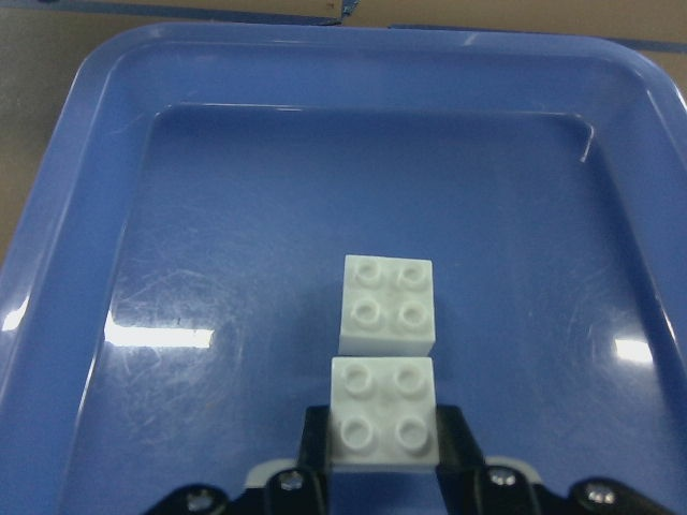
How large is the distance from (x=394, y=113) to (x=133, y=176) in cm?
12.7

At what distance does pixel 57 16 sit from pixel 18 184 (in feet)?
0.402

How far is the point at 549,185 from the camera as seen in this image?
231mm

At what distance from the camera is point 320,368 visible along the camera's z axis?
181 millimetres

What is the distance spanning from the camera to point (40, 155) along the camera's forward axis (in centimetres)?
22.9

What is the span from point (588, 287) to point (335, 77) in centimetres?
14.8

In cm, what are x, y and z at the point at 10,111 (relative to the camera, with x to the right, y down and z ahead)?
(-16.4, -7.2, 24.2)

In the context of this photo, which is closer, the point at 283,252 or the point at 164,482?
the point at 164,482

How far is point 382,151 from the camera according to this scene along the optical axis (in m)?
0.237

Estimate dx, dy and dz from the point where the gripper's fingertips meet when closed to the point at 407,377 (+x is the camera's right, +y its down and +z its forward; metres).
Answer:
(0.008, -0.020, -0.004)

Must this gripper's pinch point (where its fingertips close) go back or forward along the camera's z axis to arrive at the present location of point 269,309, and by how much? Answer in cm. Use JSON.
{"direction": "forward", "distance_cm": 3.2}

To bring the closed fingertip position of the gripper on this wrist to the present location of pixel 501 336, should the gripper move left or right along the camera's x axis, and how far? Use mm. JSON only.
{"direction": "right", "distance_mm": 48}

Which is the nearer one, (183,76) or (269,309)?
(269,309)

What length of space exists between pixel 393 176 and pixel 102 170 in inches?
4.84

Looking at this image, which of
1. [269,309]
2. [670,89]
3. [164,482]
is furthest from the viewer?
[670,89]

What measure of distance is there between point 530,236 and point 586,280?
0.094 ft

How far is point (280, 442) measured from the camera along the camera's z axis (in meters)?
0.167

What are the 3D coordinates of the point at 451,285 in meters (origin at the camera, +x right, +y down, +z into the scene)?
(0.043, 0.011, 0.201)

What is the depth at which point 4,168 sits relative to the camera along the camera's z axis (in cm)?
22.3

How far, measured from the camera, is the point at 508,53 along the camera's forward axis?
23.4 cm

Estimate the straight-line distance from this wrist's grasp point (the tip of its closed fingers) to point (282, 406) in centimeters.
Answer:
3.7

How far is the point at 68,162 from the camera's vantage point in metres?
0.185

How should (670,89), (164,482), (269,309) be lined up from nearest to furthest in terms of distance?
(164,482) → (269,309) → (670,89)

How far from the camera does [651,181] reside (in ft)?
0.709

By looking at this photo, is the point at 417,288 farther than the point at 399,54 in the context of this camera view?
No

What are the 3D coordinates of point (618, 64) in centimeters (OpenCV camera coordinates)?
(12.8, -9.1, 23.3)

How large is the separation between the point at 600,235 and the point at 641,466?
95mm
